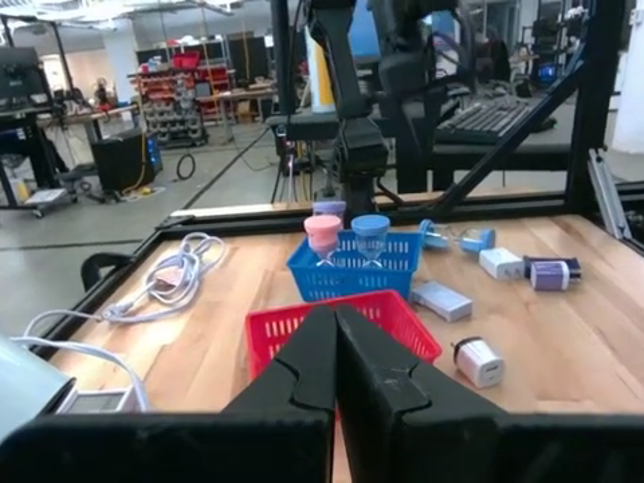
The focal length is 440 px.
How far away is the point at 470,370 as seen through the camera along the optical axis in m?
0.39

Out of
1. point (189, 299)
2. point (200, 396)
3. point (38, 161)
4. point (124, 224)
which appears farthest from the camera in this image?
point (38, 161)

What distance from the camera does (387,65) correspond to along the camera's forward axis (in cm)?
52.2

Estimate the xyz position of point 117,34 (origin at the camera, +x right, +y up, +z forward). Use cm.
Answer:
(-222.1, 224.8, 456.8)

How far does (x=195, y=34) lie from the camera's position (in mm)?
4677

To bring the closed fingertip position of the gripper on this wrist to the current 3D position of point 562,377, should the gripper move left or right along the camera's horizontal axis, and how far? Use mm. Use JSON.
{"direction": "right", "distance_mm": 206}

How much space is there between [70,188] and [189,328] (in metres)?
4.29

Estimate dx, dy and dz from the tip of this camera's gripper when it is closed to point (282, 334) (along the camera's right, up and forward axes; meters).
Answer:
(-0.043, -0.072, 0.319)

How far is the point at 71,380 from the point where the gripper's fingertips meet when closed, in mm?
285

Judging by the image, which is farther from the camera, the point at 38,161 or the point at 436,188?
the point at 38,161

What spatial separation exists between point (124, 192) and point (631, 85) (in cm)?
446.5

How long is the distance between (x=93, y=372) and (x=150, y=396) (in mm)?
88

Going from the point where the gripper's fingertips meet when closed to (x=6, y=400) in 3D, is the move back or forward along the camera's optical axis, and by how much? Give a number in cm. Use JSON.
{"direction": "forward", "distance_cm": 14.9}

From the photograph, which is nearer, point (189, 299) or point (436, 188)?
point (189, 299)

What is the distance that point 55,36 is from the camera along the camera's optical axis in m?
4.41

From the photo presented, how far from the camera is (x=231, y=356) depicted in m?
0.45

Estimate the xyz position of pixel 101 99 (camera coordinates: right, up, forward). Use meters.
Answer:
(-2.401, 1.539, 4.572)

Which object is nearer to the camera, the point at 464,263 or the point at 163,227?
the point at 464,263

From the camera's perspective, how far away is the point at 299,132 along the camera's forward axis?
3.636ft

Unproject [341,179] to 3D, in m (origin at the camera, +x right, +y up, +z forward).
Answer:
(0.031, 0.103, 0.726)

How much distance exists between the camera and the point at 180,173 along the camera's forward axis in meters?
4.61

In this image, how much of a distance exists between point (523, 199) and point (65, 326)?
2.402ft

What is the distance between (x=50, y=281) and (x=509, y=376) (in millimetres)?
2855

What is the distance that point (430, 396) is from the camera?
6.3cm

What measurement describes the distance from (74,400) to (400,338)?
0.31m

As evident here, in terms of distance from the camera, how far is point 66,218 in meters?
3.65

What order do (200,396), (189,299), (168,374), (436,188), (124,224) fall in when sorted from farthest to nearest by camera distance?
(124,224), (436,188), (189,299), (168,374), (200,396)
